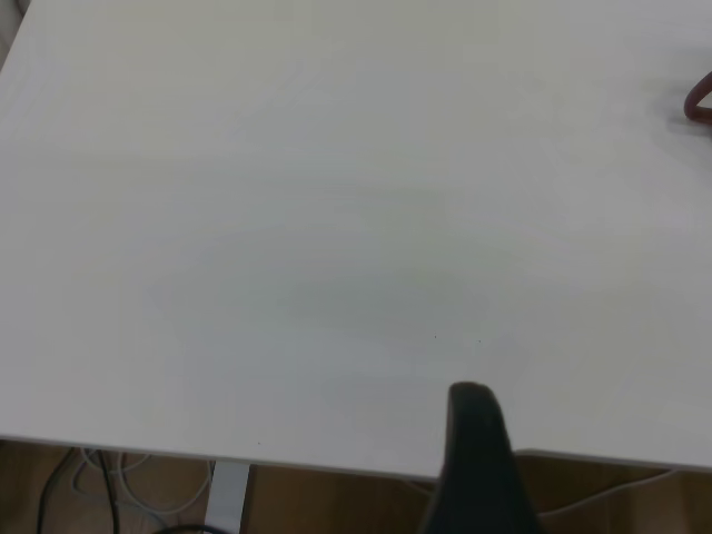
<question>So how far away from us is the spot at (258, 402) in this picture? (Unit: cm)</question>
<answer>The depth is 46.9 cm.</answer>
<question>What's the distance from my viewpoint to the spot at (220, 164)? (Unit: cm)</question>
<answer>The depth is 55.1 cm.</answer>
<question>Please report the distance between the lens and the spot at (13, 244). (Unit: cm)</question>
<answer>Around 51.8 cm.</answer>
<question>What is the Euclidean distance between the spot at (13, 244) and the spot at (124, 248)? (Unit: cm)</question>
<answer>About 8.2 cm.</answer>
